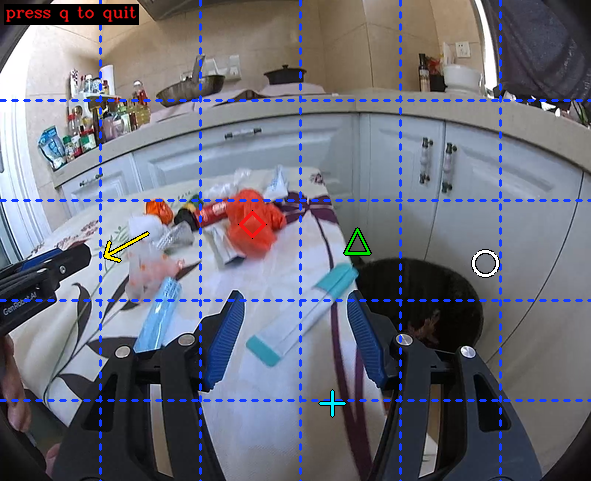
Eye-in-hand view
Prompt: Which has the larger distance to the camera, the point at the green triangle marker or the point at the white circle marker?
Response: the point at the green triangle marker

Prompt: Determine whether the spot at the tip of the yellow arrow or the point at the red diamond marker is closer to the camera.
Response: the point at the red diamond marker

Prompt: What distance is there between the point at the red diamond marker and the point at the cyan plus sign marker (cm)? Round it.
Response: 14 cm

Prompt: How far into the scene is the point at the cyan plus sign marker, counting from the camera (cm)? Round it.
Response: 9 cm

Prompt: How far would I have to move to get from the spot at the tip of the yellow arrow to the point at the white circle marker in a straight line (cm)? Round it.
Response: 68 cm

